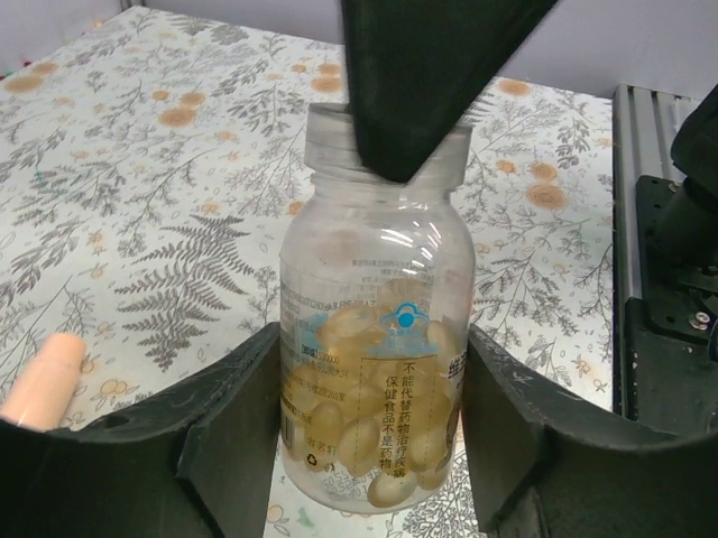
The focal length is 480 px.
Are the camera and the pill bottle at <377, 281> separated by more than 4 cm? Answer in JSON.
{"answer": true}
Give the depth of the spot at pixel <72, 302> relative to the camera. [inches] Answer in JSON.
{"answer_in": 14.5}
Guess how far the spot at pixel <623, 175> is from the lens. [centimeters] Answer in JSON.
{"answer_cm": 49.2}
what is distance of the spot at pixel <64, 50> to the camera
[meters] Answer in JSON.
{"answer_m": 0.642}
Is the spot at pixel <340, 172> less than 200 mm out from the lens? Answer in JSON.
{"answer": true}
